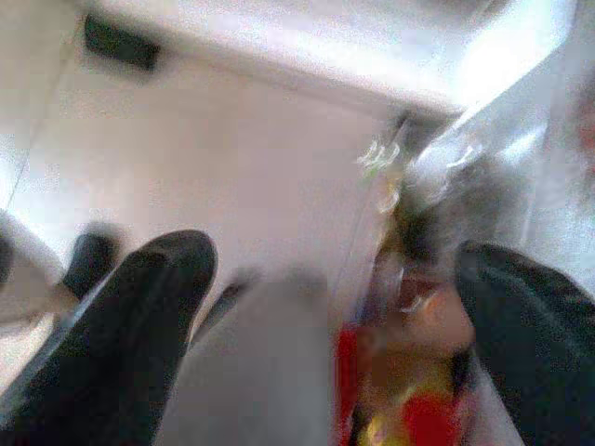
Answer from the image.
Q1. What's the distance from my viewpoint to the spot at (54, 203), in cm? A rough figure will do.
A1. 64 cm

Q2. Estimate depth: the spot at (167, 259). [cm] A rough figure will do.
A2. 7 cm

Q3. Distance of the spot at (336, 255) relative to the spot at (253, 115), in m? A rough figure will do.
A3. 0.27 m

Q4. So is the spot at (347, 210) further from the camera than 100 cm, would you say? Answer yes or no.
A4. No

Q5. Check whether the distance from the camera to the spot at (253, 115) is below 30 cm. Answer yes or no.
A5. No

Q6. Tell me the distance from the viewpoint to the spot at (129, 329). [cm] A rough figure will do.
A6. 6 cm

